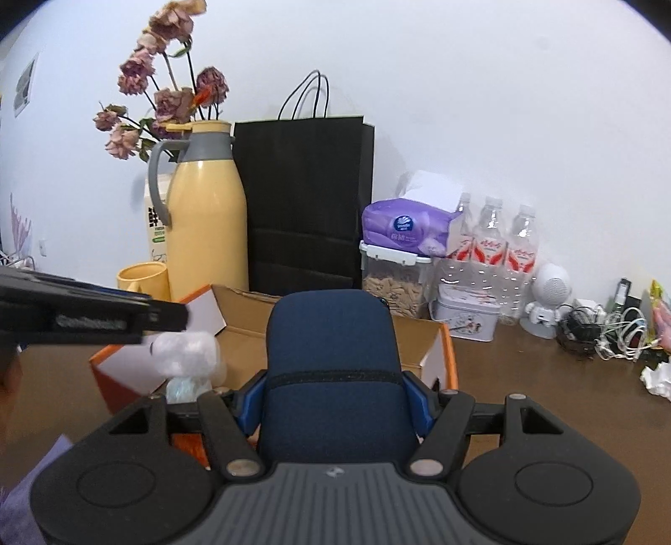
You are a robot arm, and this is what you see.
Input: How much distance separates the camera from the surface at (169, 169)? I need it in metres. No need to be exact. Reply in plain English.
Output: The surface at (169, 169) appears at a camera distance of 0.64 m.
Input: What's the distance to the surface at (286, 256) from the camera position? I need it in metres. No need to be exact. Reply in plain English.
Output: The estimated depth of the surface at (286, 256) from the camera is 0.54 m.
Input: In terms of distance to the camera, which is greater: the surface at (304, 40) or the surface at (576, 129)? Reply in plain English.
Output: Between the surface at (304, 40) and the surface at (576, 129), the one lying at greater depth is the surface at (304, 40).
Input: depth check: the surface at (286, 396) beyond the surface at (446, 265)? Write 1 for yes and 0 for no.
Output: 0
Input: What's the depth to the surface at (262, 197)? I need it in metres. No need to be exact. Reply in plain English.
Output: The distance from the camera to the surface at (262, 197) comes out to 0.52 m.
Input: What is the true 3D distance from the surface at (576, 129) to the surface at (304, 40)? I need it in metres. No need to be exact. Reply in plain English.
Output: The segment joining the surface at (576, 129) and the surface at (304, 40) has a length of 0.56 m.
